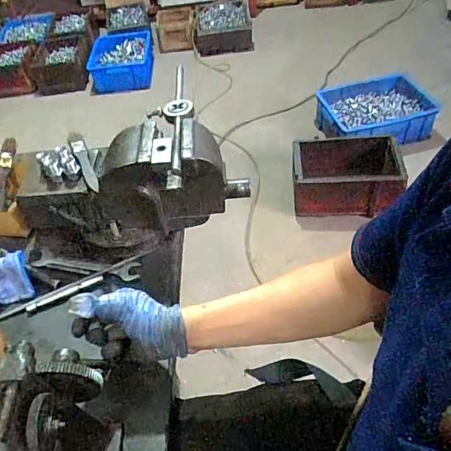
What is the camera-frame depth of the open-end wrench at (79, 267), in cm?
62.3
